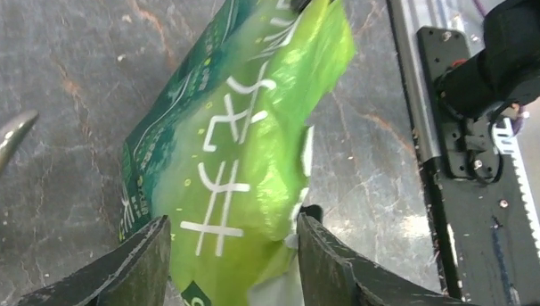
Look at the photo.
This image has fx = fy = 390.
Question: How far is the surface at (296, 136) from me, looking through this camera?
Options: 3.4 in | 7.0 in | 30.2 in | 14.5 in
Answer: 7.0 in

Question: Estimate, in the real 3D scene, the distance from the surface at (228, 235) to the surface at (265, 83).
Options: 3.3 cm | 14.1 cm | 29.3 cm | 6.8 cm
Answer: 6.8 cm

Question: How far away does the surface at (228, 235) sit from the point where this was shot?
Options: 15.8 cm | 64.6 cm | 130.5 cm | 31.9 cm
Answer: 15.8 cm

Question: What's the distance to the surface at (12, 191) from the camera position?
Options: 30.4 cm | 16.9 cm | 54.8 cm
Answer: 30.4 cm

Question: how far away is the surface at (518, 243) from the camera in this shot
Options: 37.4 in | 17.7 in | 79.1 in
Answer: 17.7 in

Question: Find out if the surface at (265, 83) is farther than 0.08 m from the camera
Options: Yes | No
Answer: Yes

